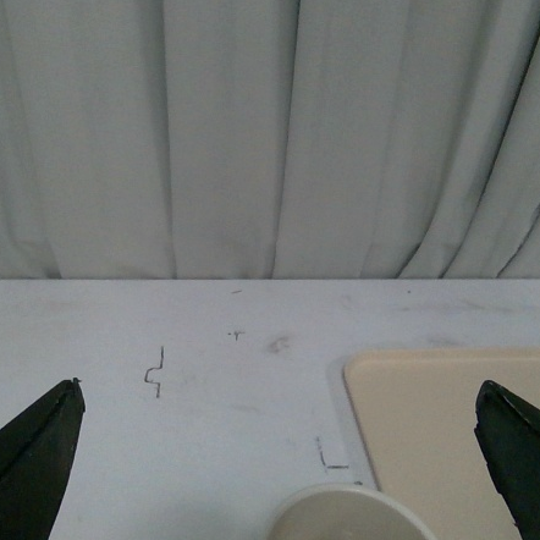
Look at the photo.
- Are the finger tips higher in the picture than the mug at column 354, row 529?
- Yes.
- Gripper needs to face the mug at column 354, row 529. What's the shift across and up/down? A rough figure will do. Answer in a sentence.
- Slide 3 in to the right and 8 in down.
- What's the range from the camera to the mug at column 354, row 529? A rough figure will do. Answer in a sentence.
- It's 11 in away.
